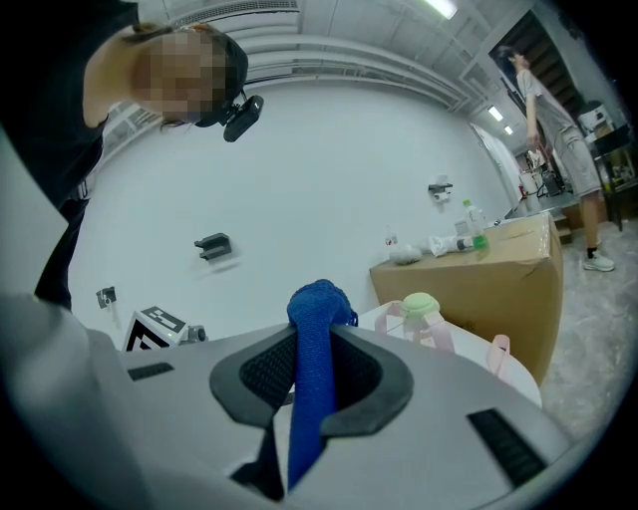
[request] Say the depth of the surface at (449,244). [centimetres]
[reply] around 52.0 cm
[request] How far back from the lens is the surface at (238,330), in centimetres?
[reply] around 74.5 cm
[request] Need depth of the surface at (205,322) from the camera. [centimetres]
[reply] around 72.0 cm
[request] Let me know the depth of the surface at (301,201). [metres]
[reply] around 0.897 m
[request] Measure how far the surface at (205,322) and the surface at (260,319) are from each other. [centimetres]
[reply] around 34.5 cm
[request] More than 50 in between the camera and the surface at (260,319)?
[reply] no
